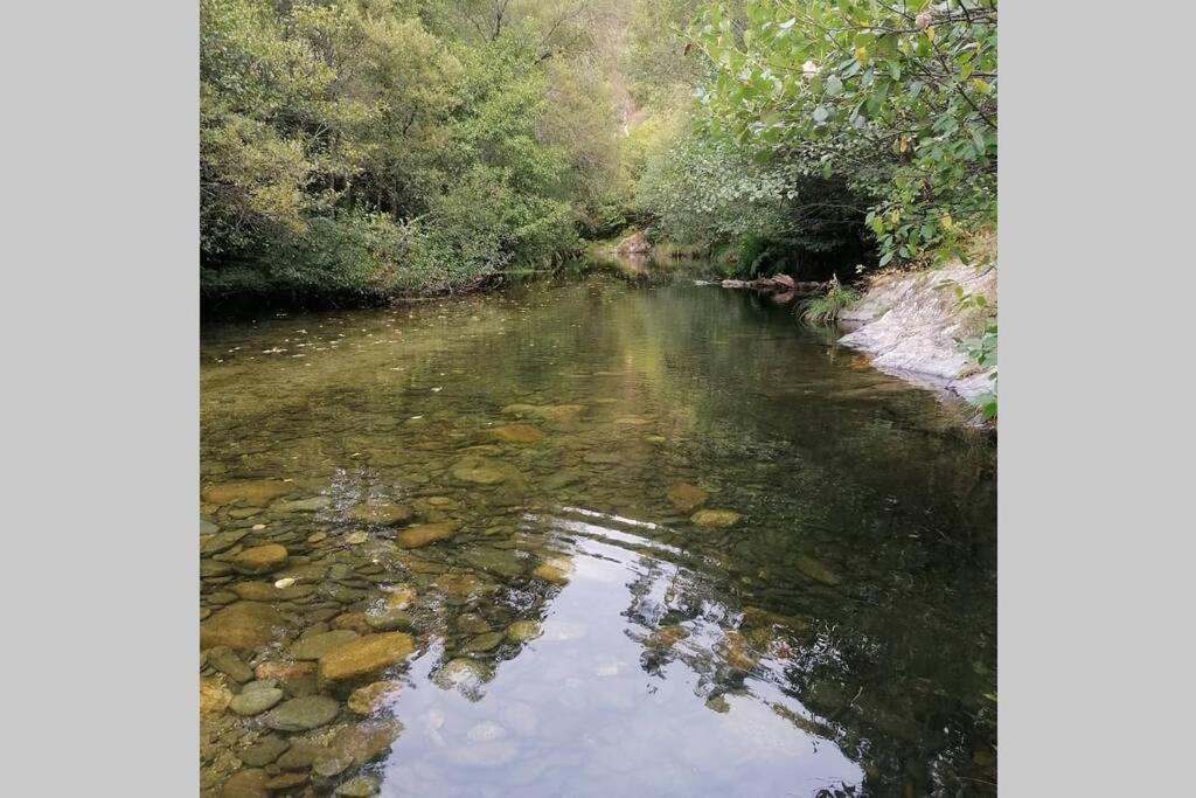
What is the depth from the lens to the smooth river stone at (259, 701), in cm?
365.6
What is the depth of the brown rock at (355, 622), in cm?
439.1
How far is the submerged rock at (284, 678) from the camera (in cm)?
386.3
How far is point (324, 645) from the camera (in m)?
4.156
